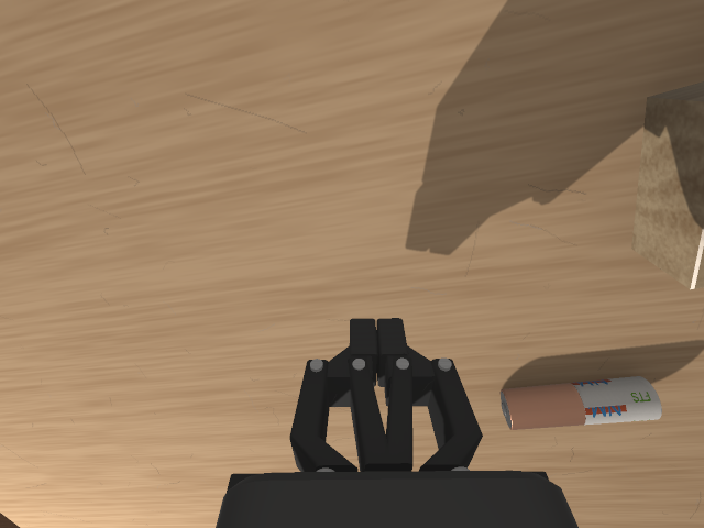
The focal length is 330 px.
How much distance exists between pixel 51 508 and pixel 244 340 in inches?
12.84

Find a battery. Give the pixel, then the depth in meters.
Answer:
(581, 404), 0.170 meters

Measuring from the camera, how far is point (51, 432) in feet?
0.844

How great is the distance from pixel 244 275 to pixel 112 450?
214 millimetres

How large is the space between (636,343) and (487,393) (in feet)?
0.257

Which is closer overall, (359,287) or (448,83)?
(448,83)

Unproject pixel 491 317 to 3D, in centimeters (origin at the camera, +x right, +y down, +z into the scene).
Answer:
(7.1, 2.7, 17.0)

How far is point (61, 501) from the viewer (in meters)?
0.313

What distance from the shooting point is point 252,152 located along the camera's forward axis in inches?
5.49

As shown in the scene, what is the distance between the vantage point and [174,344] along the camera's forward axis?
0.652ft

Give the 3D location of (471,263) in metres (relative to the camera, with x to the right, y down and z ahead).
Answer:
(0.056, 0.000, 0.156)

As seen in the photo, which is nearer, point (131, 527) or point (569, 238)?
point (569, 238)

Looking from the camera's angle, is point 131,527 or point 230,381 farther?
point 131,527

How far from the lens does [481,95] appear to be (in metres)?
0.122

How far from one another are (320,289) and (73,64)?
5.32 inches

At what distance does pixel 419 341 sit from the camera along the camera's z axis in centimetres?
18.2

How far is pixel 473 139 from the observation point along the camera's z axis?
130mm

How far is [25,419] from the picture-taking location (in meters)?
0.251
